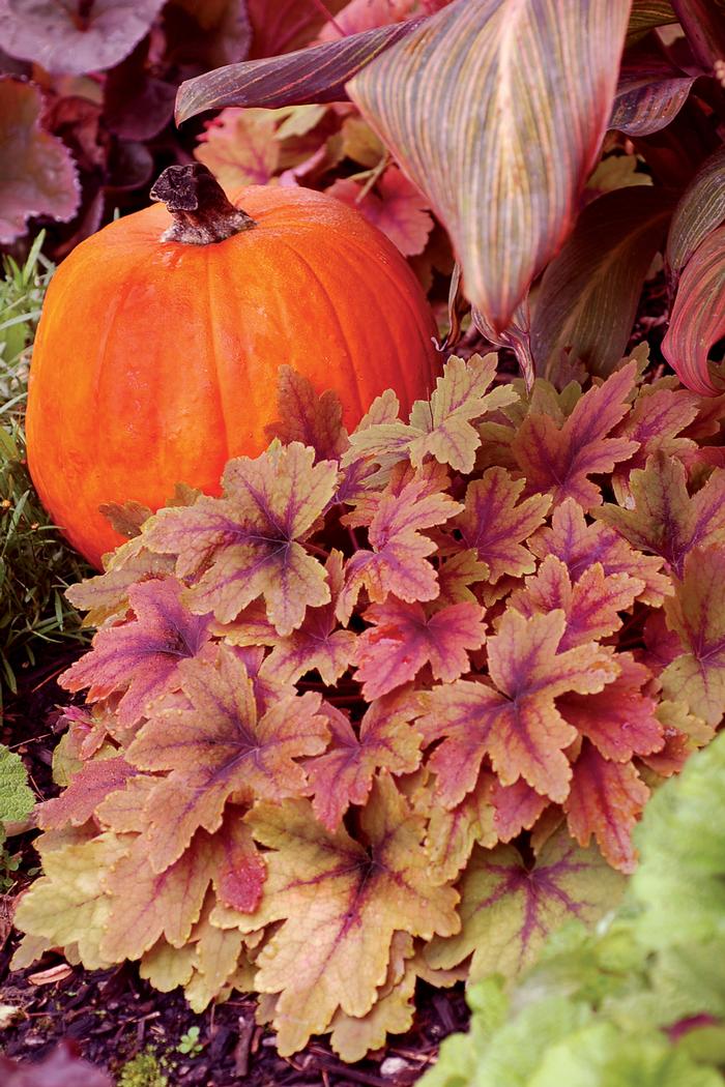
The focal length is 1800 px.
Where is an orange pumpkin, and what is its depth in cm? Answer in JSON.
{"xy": [209, 341], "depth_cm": 101.1}
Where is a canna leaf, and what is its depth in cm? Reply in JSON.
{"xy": [289, 74], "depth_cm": 100.3}
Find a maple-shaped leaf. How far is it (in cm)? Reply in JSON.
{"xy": [338, 909], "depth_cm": 82.2}
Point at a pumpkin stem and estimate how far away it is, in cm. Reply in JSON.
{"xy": [198, 207], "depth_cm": 102.5}
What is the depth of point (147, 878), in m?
0.841
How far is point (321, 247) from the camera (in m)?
1.039
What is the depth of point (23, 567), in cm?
109.6
